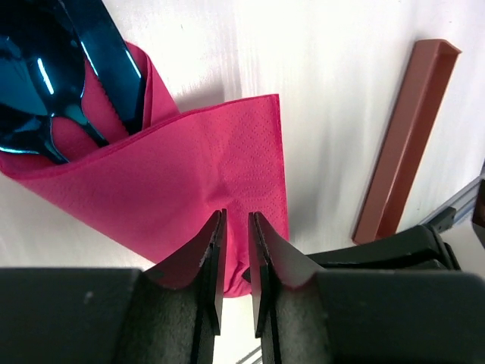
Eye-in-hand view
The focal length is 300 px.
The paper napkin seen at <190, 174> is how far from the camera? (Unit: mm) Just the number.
159
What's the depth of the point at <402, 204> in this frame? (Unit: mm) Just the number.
312
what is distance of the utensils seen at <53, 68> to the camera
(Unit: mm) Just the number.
112
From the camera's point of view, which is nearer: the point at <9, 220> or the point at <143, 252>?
point at <9, 220>
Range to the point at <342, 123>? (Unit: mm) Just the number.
241
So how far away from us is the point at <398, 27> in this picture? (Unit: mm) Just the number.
242
